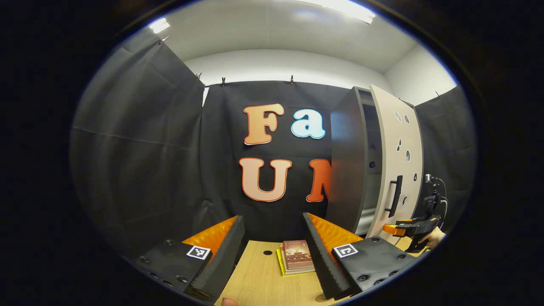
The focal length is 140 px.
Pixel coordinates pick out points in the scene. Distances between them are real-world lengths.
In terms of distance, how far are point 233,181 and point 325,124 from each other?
805mm

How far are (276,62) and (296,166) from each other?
1376 mm

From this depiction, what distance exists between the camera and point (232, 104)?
99.7 cm

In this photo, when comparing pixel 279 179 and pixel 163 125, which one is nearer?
pixel 163 125

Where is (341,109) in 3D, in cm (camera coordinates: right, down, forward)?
(34.2, -24.1, 55.8)

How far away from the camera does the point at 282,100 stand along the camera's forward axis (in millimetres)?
970

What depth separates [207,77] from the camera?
1278 millimetres

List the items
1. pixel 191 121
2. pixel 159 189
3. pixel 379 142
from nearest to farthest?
1. pixel 159 189
2. pixel 379 142
3. pixel 191 121

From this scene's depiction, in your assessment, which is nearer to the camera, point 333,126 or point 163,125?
point 163,125

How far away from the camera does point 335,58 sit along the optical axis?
4.156 feet

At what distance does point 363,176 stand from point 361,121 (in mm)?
216

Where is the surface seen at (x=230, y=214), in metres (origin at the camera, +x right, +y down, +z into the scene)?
(-0.303, 0.515, 0.887)

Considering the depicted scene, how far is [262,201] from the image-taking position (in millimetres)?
870

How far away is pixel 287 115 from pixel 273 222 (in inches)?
34.45

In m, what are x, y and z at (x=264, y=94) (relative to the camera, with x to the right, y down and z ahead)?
(-0.047, -0.549, 0.998)

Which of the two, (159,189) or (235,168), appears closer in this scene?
(159,189)

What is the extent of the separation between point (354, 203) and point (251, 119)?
2.849 feet

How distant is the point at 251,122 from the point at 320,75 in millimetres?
1089

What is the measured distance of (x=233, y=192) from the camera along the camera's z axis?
89.9 cm

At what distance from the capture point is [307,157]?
87.2 cm

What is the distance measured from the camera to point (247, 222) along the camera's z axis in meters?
0.862

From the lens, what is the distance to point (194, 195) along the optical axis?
2.538 feet

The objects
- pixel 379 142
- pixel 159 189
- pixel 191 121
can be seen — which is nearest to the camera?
pixel 159 189
